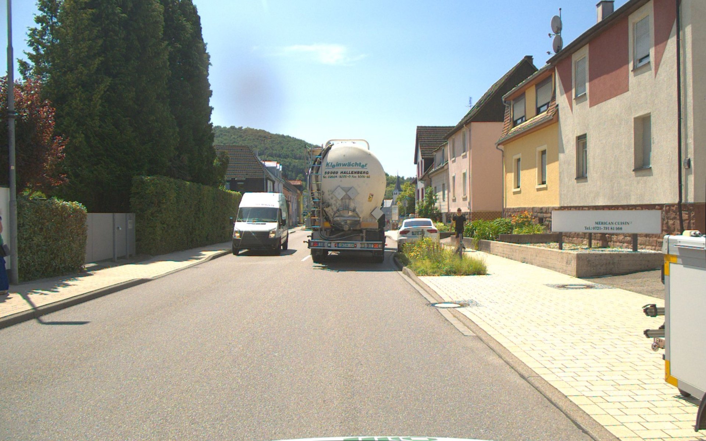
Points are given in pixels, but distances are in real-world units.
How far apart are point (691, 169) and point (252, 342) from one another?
39.8 ft

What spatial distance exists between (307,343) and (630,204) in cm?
1377

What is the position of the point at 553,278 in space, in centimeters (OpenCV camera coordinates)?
(460, 138, 1402)

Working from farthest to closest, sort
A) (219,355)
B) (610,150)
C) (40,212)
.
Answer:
(610,150), (40,212), (219,355)

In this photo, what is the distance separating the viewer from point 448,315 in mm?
9357

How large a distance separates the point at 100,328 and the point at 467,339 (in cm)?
499

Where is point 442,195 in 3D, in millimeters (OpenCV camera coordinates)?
(7123, -1749, 50272)

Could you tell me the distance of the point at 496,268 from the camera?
16.6 metres

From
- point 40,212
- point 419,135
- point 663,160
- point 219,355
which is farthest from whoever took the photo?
point 419,135

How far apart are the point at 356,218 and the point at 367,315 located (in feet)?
28.5

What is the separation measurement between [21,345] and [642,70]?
16323 millimetres

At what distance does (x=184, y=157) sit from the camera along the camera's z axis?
27.7 meters

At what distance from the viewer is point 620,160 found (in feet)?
59.6

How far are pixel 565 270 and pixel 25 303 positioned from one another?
1206cm

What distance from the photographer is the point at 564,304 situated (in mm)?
9929

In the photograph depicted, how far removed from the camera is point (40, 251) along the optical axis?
13121 millimetres

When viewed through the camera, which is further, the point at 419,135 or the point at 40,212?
the point at 419,135

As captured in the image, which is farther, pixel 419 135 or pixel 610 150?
pixel 419 135

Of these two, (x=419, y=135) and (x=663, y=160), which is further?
(x=419, y=135)

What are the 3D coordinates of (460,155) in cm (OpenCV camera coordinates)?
(735, -424, 4269)

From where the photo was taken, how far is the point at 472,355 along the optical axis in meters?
6.59

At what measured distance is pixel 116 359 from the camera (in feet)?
20.8

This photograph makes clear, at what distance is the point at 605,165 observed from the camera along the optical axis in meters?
19.2
